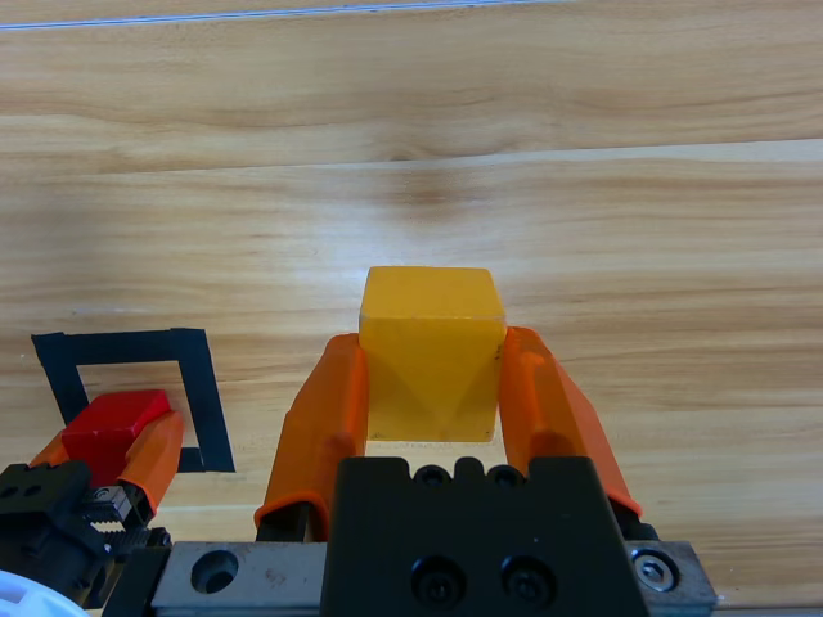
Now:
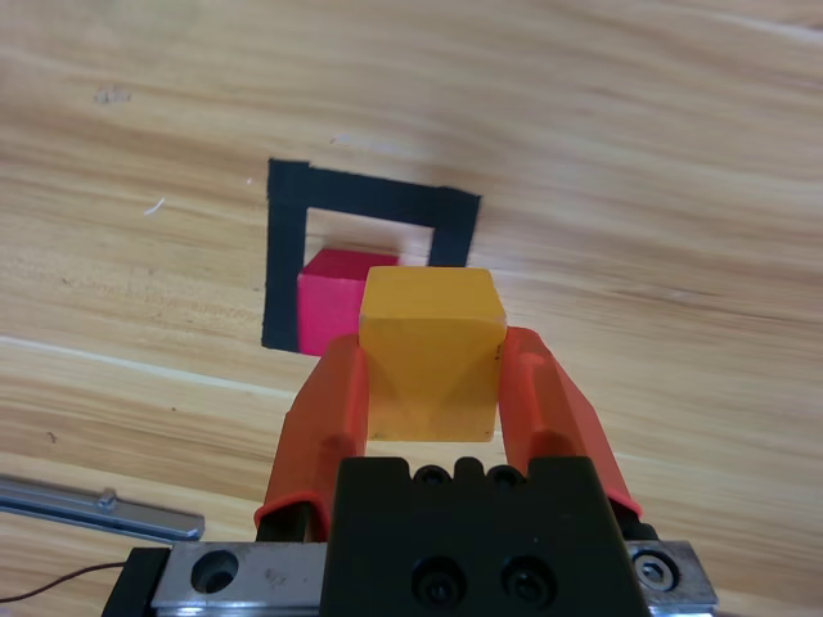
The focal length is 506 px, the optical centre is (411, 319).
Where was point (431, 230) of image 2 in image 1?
[177, 362]
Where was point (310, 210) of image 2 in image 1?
[78, 367]
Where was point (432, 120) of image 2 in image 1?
[142, 283]
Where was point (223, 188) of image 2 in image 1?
[4, 364]
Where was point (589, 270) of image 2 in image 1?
[312, 366]
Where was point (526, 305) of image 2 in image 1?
[276, 402]
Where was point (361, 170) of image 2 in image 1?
[105, 330]
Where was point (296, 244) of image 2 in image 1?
[78, 394]
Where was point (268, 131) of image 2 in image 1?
[22, 317]
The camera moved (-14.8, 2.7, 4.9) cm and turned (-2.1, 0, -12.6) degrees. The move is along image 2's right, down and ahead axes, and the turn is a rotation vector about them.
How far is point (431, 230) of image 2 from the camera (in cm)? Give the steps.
In image 1: (177, 362)
Lens distortion: small
Without the rotation = (177, 362) rotated by (2.1, 0, 12.6) degrees = (175, 292)
Shift in x = 175 - 431 = -256 px
Pixels from centre = 175 - 411 = -236 px
Depth = (focal length * move right - pixels from centre * move ahead) / shift = (506 * (-14.8) - (-236) * 4.9) / (-256) = (-7488.8 - (-1156.4)) / (-256) = -6332.4 / (-256) = 24.7 cm
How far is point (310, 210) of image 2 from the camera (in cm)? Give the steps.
In image 1: (78, 367)
Lens distortion: small
Without the rotation = (78, 367) rotated by (2.1, 0, 12.6) degrees = (78, 275)
Shift in x = 78 - 310 = -232 px
Pixels from centre = 78 - 411 = -333 px
Depth = (focal length * move right - pixels from centre * move ahead) / shift = (506 * (-14.8) - (-333) * 4.9) / (-232) = (-7488.8 - (-1631.7)) / (-232) = -5857.1 / (-232) = 25.2 cm
